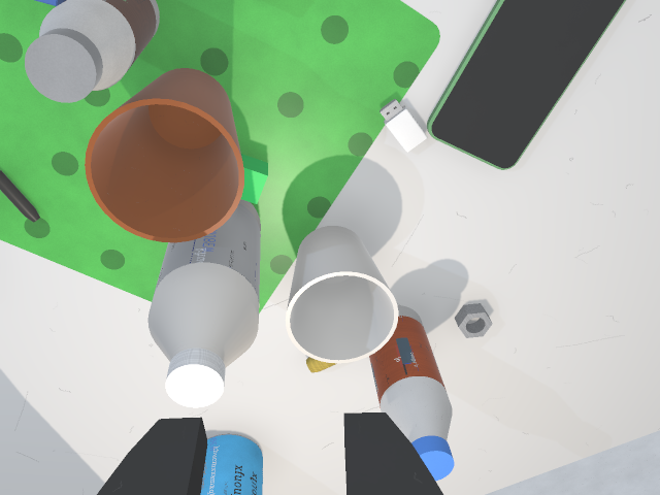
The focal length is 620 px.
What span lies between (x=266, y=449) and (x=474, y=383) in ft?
0.685

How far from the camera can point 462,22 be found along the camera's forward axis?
415 mm

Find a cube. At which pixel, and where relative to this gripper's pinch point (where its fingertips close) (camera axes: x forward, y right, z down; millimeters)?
(254, 178), offset (325, -43, -79)

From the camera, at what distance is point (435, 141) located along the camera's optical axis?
17.95 inches

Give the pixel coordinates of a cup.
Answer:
(168, 159)

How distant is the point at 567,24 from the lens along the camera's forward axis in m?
0.413

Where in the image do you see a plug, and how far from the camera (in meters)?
(402, 125), 0.438 meters

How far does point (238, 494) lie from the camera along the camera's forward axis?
52.7 centimetres

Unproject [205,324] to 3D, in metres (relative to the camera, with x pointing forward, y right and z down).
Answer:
(0.340, -0.068, 0.042)

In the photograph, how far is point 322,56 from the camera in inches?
16.45

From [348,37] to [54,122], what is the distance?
20.8cm

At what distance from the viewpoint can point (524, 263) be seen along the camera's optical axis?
517 mm

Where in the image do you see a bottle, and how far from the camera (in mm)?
[89,45], 275 mm

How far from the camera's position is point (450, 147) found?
0.459 m

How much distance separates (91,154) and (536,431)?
0.501 meters

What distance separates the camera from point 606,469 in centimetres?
160.4

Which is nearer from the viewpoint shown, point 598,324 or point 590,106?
point 590,106

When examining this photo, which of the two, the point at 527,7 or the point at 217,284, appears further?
the point at 527,7

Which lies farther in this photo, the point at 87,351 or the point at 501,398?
the point at 501,398

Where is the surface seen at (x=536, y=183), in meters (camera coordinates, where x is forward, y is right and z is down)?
(0.480, 0.160, -0.050)

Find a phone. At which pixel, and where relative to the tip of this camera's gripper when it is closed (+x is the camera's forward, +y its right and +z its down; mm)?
[517, 75], offset (320, 138, -149)

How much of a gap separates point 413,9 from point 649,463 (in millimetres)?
1592
